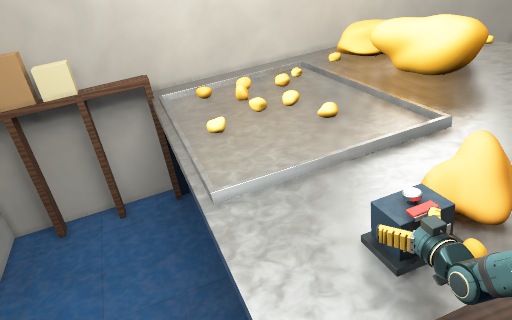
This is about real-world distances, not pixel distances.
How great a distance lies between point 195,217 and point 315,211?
61.19 inches

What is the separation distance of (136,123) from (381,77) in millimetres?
1606

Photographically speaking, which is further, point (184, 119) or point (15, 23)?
point (15, 23)

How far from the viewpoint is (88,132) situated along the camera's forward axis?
240.7 cm

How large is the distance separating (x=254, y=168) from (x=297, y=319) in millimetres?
684

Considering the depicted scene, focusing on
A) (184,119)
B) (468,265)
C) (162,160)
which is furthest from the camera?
(162,160)

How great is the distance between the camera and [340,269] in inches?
36.86

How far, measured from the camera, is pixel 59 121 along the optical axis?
8.214 feet

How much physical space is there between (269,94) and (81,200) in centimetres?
156.4

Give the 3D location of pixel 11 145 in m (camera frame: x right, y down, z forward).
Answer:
(-1.533, -0.091, 2.461)

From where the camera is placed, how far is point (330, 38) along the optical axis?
293.5 cm

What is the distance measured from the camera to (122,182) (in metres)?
2.806

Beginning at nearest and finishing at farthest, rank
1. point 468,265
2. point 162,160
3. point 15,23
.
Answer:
point 468,265 < point 15,23 < point 162,160

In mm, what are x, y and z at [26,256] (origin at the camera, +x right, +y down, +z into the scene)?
(-1452, 611, 2484)

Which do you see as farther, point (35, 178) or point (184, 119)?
point (35, 178)

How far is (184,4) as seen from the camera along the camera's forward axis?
249.3cm

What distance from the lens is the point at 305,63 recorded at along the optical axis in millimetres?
2506

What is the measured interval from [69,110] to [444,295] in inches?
93.74

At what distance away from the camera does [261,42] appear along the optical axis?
9.064 feet

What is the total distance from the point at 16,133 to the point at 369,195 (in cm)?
205.6

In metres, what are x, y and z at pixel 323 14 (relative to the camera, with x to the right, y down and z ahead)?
(0.489, -1.054, 2.842)

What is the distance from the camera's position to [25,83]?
2206 millimetres
